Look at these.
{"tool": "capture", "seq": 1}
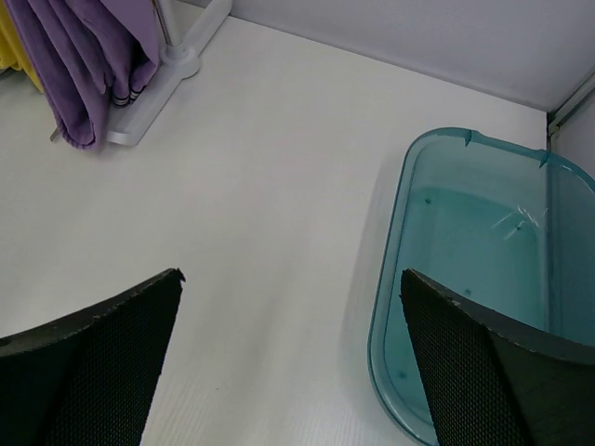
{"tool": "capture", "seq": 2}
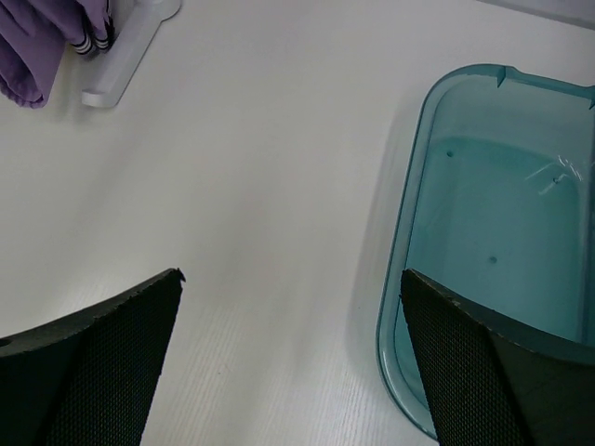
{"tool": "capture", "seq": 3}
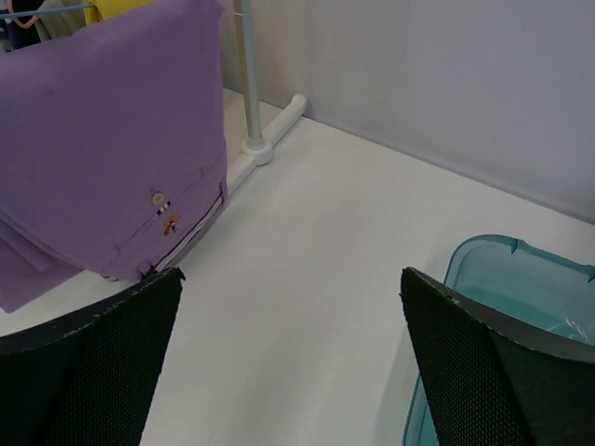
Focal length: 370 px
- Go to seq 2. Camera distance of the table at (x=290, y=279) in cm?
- Roughly 38.8 cm from the viewpoint.
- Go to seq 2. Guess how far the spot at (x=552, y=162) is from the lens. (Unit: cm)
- That's 43.4 cm.
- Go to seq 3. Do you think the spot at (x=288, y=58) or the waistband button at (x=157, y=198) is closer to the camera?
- the waistband button at (x=157, y=198)
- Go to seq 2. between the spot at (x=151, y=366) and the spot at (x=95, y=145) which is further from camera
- The spot at (x=95, y=145) is further.
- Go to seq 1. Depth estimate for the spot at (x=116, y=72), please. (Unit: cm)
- Close to 46.3 cm.
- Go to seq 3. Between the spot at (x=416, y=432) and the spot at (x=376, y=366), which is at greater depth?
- The more distant is the spot at (x=376, y=366).
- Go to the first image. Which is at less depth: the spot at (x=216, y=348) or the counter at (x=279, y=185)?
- The spot at (x=216, y=348), it seems.
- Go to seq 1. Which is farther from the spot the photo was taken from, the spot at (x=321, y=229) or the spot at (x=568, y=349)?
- The spot at (x=321, y=229).
